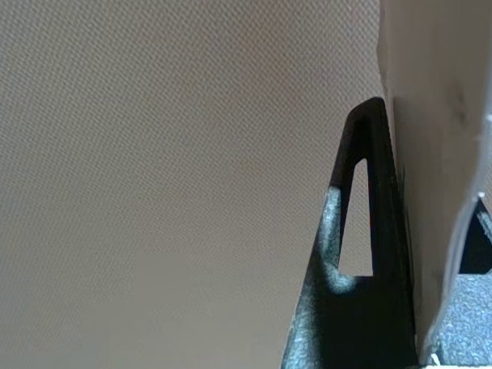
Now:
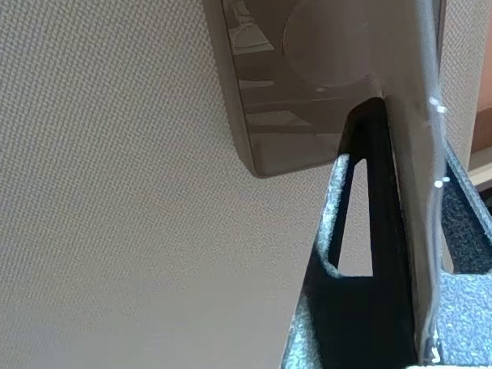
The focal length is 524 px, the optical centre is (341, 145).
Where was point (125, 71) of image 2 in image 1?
out of view
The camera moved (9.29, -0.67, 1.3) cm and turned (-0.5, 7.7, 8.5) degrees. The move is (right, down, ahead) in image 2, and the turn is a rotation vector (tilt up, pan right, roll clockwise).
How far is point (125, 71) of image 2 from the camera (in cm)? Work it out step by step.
Match in image 1: out of view, so can't triangulate
Depth by eye: about 15.4 cm
